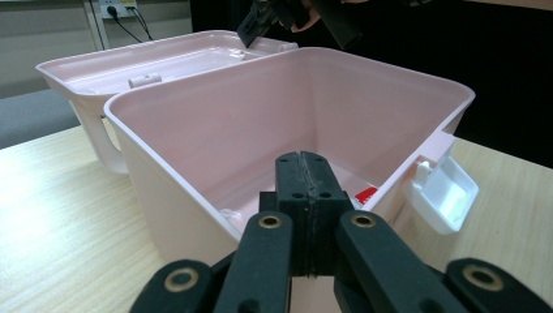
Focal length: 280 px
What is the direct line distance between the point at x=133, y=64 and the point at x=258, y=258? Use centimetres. My estimate is 34 cm.
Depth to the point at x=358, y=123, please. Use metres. It's roughly 0.30 m from the lens.
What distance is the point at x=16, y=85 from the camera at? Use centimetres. That's 117 cm.
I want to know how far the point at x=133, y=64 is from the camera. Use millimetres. Estimated at 330 mm.
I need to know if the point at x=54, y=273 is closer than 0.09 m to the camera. No.
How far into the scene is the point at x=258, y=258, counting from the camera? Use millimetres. Estimated at 58 mm.
